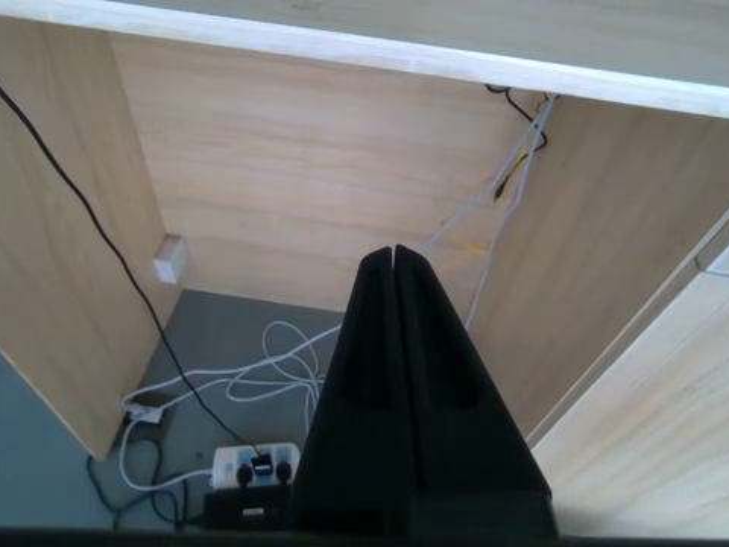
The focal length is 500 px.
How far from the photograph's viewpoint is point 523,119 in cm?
82.0

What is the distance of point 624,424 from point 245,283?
85.6 cm

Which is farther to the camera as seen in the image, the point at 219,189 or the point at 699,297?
the point at 219,189

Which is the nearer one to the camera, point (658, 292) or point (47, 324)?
point (658, 292)

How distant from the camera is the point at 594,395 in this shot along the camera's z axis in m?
0.556

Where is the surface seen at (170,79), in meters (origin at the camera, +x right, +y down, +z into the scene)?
(-0.311, -0.313, 0.832)

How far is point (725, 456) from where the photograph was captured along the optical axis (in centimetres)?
63.9

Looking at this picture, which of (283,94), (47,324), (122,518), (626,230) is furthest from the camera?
(122,518)

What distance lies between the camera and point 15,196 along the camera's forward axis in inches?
25.29

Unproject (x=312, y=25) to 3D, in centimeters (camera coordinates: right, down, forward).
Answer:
(-2.9, -14.2, 29.4)

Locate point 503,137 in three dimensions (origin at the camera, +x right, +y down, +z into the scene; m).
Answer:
(0.234, -0.224, 0.851)

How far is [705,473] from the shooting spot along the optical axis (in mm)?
683

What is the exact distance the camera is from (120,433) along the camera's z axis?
3.379ft

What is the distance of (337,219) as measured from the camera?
40.43 inches

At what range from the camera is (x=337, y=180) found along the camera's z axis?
37.51 inches

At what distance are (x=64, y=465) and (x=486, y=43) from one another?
1.075 m

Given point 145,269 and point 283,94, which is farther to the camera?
point 145,269

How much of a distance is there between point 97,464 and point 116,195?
529mm

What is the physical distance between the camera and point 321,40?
0.294 m

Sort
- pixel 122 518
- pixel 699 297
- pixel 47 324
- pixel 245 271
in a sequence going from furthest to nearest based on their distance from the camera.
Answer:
pixel 245 271 > pixel 122 518 > pixel 47 324 > pixel 699 297

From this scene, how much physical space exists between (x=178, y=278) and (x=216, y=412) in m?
0.300

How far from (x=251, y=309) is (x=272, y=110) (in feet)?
1.732

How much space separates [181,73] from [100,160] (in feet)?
0.618
